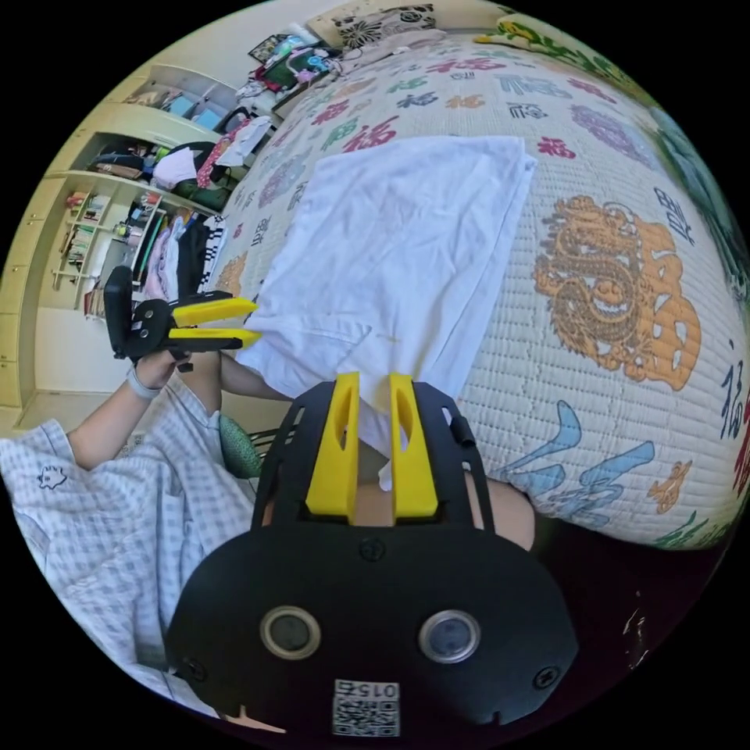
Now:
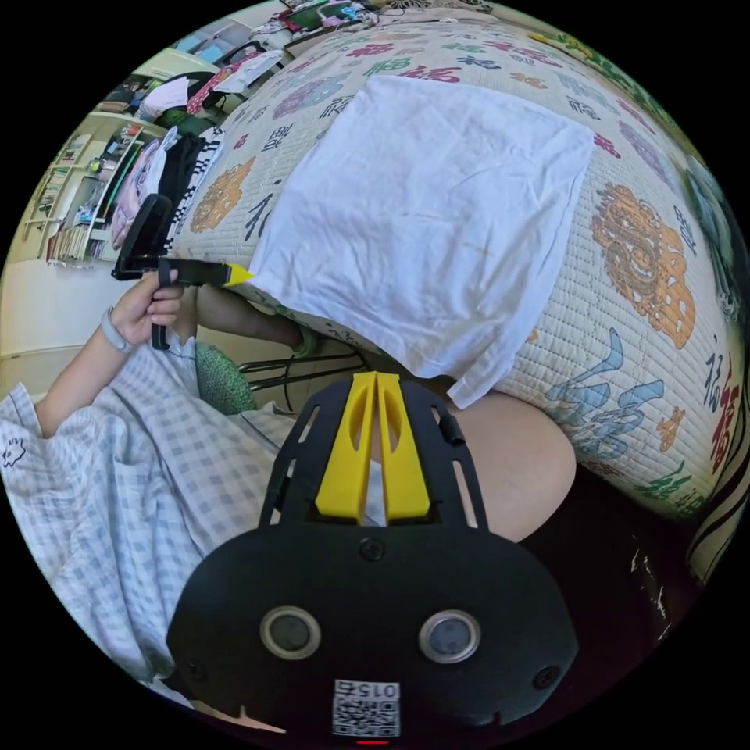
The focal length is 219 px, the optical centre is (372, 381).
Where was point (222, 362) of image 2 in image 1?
[237, 434]
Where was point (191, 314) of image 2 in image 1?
[216, 386]
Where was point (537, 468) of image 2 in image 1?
hidden
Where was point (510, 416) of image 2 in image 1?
hidden
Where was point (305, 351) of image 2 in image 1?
hidden
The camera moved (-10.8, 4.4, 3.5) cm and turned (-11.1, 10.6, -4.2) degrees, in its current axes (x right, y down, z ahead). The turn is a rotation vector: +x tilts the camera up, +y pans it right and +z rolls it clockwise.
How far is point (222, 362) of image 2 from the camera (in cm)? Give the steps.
Same point in image 1: (237, 434)
Lens distortion: too large to triangulate
Estimated depth ≈ 32.8 cm
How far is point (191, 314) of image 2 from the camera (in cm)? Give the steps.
Same point in image 1: (216, 386)
Lens distortion: too large to triangulate
Estimated depth ≈ 40.9 cm
